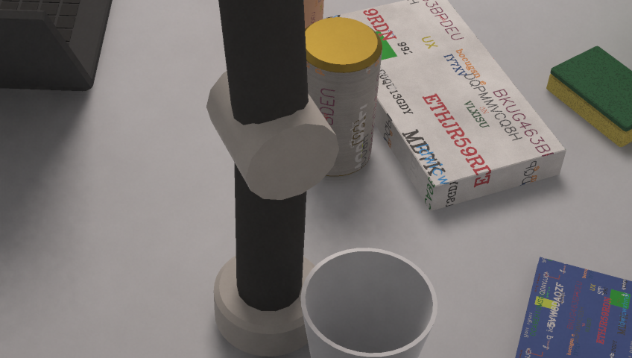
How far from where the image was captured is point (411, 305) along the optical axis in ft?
2.478

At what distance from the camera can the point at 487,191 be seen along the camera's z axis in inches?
35.97

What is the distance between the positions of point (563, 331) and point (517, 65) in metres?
0.313

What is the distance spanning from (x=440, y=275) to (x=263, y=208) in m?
0.207

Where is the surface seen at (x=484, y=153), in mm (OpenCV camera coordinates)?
(138, -21, 909)

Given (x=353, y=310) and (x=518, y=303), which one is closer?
(x=353, y=310)

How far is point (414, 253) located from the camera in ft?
2.856

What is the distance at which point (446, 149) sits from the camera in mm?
911

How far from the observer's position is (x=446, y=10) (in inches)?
40.98

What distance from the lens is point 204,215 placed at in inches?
35.04

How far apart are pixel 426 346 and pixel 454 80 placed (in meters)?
0.267

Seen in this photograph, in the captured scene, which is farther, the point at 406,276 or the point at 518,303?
the point at 518,303

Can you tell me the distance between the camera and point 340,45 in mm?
854

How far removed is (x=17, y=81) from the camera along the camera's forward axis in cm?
96.6

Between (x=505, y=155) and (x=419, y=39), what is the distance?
0.527ft

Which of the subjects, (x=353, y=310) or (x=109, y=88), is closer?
(x=353, y=310)

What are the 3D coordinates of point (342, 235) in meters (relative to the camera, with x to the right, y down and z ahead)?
(0.021, 0.045, 0.881)

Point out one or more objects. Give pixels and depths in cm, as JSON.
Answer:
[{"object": "sponge", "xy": [597, 92], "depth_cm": 97.5}, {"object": "can", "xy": [345, 85], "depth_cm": 84.8}]
